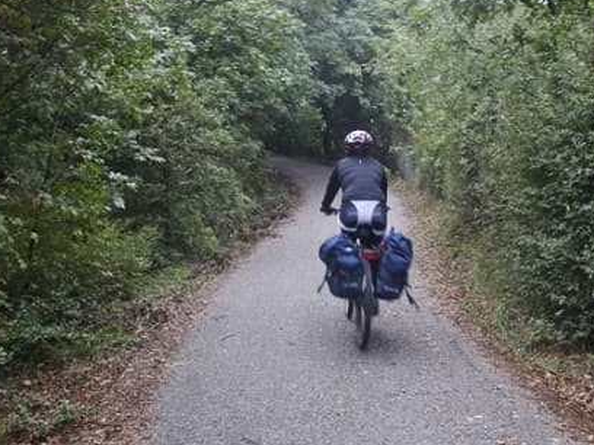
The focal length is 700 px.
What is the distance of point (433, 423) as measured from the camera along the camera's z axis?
17.3 feet

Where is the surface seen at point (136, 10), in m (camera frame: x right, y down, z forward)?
(-1.38, -1.81, 6.15)

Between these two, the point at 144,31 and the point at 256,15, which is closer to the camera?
the point at 144,31

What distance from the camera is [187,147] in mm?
12051

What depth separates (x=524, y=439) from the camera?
4.98 metres

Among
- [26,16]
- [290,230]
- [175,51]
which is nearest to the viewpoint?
[26,16]

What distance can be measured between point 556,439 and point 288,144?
3261 centimetres

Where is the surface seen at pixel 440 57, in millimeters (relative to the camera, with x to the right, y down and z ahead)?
(2868, -3285, 14001)

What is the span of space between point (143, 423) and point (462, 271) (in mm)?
6970

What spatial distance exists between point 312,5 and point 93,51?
20.0m

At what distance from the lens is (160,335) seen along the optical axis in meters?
8.25

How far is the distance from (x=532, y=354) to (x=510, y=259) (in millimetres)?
1602

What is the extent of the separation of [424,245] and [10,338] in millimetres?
9444

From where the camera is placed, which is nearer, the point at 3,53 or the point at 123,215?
the point at 3,53

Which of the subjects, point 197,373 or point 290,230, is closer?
point 197,373

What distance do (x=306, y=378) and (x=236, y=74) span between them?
30.7ft

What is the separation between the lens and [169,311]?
9.24 metres

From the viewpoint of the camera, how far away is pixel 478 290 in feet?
31.3

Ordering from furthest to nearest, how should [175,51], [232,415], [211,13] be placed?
[211,13] > [175,51] > [232,415]

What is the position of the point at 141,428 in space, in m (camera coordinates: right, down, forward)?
(-1.22, 1.62, 5.44)

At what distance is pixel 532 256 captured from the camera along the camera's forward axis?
24.3ft

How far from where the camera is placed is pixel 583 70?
24.6 feet

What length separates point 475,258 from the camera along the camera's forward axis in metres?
11.0
